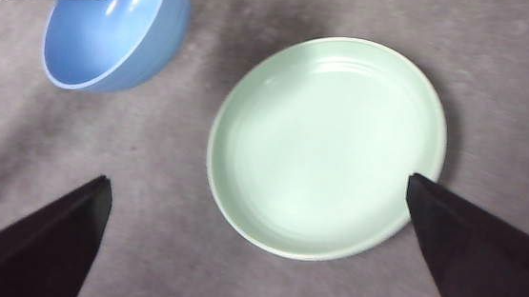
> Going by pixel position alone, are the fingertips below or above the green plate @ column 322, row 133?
Below.
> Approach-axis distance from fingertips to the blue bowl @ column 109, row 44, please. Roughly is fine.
~29 cm.
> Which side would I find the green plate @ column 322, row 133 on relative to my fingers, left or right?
Right.
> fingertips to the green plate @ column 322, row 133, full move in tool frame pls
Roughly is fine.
Right: 6 cm; down: 11 cm; forward: 23 cm.
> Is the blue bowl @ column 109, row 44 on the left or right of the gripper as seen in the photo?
Left.
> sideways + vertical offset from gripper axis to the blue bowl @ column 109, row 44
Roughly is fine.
Left: 14 cm; down: 4 cm.
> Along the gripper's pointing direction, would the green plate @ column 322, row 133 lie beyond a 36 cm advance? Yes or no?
No.
